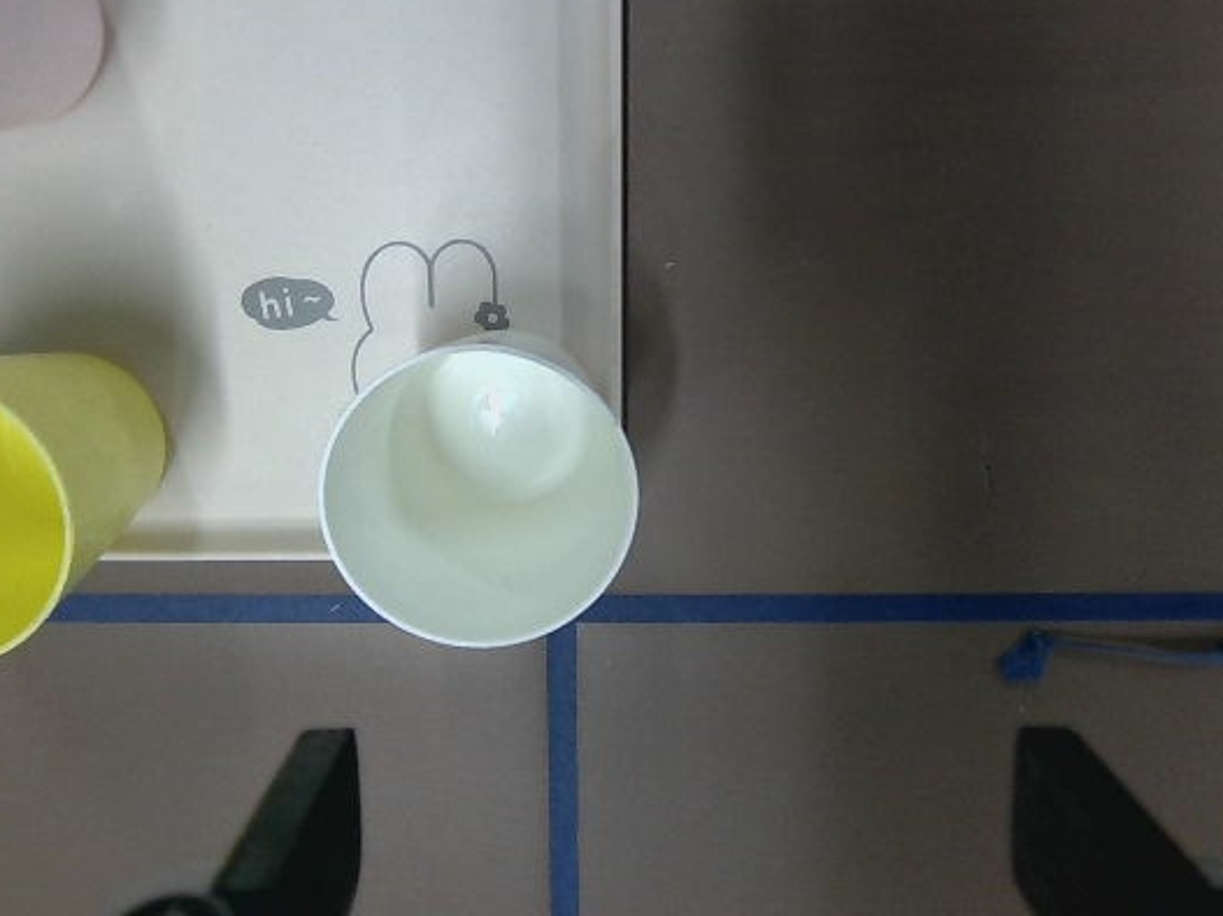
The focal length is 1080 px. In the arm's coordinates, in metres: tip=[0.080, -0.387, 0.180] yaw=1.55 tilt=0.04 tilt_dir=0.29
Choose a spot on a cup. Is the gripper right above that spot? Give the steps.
Cup: at (10, 463)
Where the gripper would land: (648, 451)
Error right in the picture ~ -0.191 m
Error up in the picture ~ 0.007 m
Picture right, in the arm's axes = (cos(yaw), sin(yaw)) = (cos(1.55), sin(1.55)) = (0.021, 1.000)
Picture up, in the arm's axes = (-sin(yaw), cos(yaw)) = (-1.000, 0.021)
Move = error right * picture right + error up * picture up = -0.191 * (0.021, 1.000) + 0.007 * (-1.000, 0.021) = (-0.011, -0.191) m
Goal = tip + move = (0.080, -0.387) + (-0.011, -0.191) = (0.069, -0.578) m
Distance to move = sqrt((-0.011)**2 + (-0.191)**2) = 0.191 m
Lined up (within 0.02 m)? 0.191 >= 0.02, so no
